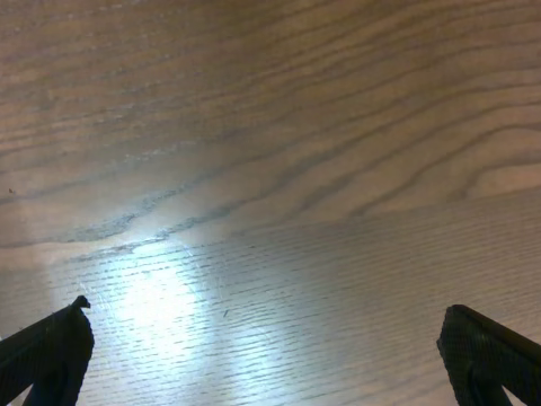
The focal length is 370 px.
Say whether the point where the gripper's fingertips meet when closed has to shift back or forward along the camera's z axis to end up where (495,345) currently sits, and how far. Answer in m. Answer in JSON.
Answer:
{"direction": "back", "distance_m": 0.022}

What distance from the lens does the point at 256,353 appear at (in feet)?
0.885

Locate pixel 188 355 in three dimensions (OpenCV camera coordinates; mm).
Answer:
(-60, 112, 266)

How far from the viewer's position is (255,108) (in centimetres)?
21.7

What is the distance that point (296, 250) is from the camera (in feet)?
0.809

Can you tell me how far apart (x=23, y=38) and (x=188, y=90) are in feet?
0.306

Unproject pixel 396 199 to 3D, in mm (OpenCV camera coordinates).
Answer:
(82, -3, 240)

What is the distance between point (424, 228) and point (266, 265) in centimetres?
10.9

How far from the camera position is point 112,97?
8.22 inches

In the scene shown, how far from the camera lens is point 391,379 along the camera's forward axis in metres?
0.286

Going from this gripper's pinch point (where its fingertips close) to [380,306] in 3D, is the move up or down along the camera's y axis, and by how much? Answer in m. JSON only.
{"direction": "down", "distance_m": 0.040}

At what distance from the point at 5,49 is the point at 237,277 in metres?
0.192

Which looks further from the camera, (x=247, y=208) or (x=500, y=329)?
(x=247, y=208)

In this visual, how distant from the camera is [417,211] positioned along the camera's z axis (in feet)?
0.801

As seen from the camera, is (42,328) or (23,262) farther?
(23,262)

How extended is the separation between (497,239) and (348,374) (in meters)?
0.147

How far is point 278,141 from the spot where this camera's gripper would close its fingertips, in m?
0.147

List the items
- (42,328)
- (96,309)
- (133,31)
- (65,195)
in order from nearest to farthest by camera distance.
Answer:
(42,328)
(133,31)
(65,195)
(96,309)

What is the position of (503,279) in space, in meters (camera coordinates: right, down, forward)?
(0.168, 0.055, 0.265)

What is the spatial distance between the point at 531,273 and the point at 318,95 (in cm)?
20.3

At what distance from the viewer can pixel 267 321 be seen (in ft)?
0.860

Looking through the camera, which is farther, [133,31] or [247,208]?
[247,208]

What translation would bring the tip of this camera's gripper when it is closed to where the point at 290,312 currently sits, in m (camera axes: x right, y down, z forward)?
(0.016, 0.044, 0.166)

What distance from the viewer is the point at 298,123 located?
22.1cm

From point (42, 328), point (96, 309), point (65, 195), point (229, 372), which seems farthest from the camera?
point (229, 372)

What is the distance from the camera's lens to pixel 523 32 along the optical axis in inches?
8.42
